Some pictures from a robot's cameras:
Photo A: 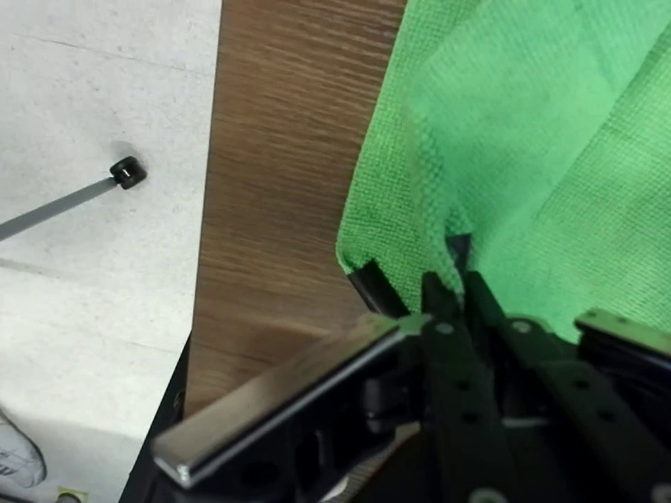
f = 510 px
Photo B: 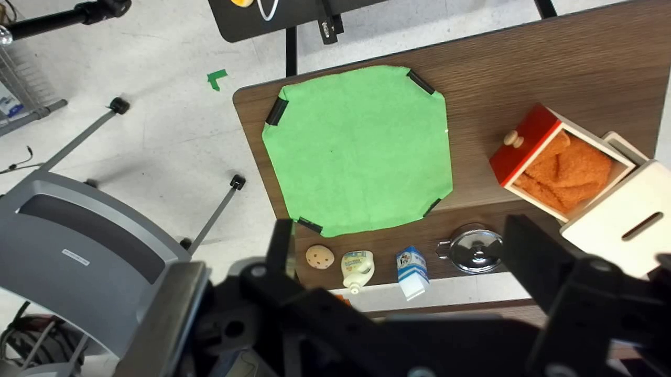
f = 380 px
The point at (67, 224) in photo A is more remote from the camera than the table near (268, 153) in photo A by 0.928 m.
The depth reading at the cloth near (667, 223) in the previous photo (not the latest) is 0.188 m.
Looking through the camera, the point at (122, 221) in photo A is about 1.115 m away.
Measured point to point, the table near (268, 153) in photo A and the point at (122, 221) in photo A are 0.993 m apart.
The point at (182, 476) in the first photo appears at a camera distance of 0.083 m.
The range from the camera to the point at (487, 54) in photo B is 0.537 m.
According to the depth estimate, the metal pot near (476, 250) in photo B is 0.699 m from the camera.
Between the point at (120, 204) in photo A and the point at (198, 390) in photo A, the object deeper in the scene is the point at (120, 204) in photo A.
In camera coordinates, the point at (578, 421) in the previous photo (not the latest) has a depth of 0.085 m.
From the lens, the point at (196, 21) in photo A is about 0.922 m away.
